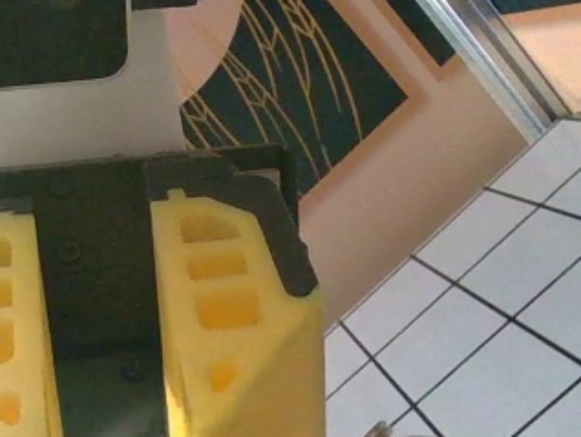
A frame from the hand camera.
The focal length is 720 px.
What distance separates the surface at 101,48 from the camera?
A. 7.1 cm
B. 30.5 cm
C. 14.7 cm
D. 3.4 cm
C.
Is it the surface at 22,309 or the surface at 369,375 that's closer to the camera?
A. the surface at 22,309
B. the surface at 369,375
A.
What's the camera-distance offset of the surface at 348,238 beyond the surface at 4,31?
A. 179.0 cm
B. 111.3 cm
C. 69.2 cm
C.
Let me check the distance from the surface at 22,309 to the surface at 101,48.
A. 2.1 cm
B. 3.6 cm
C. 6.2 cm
C.
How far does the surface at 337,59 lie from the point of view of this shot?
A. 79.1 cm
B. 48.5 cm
A.
